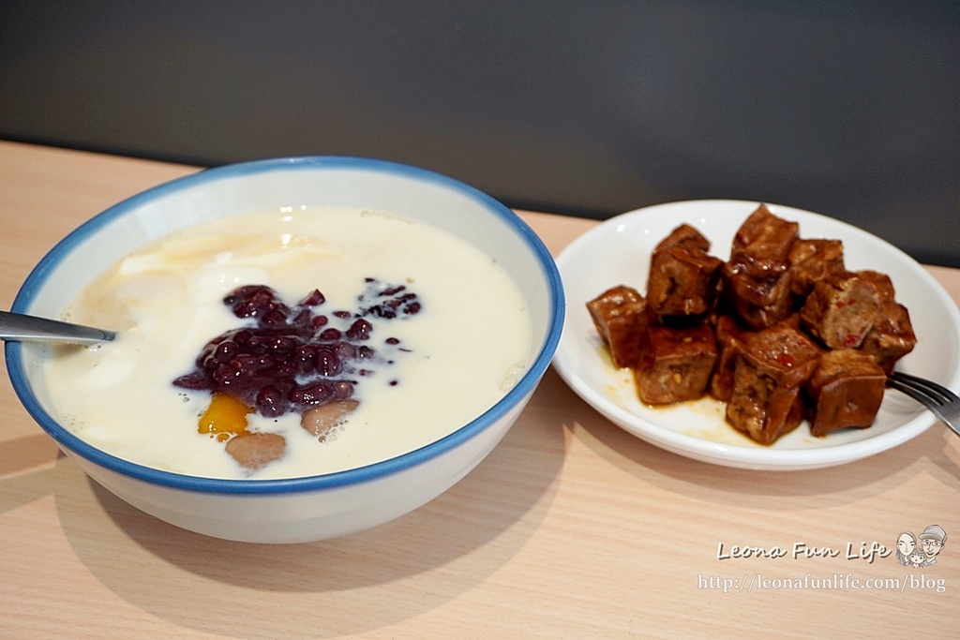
the tofu pudding vs the spot at (154,109) nearer camera: The tofu pudding
line length the spot at (154,109) to the tofu pudding seen at (328,299): 18 centimetres
depth of the spot at (128,312): 41 centimetres
the spot at (723,399) depth (from camera): 42 centimetres
depth reading for the spot at (613,31): 48 centimetres
estimated 3D distance, the spot at (723,399) to the spot at (613,31): 15 centimetres
